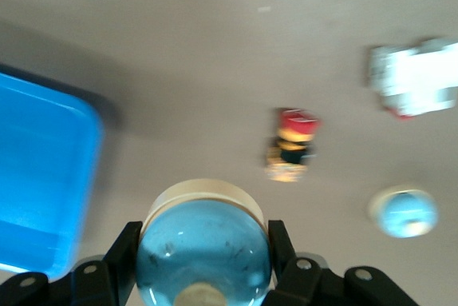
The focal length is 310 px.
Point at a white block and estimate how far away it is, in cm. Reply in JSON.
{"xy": [423, 75], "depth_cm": 29.6}
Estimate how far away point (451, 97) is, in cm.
34.0
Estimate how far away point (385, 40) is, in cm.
31.7
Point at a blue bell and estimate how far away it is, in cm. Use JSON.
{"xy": [204, 250], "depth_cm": 11.6}
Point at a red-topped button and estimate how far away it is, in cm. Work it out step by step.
Position in the image: (290, 144)
Edges: (283, 180), (300, 109)
Size in pixels = sqrt((300 - 283)**2 + (180 - 109)**2) = 73 px
Real size ~ 8.1 cm
Distance = focal length * real size / size in pixels = 310 * 8.1 / 73 = 34.4 cm
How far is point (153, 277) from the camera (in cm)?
11.8
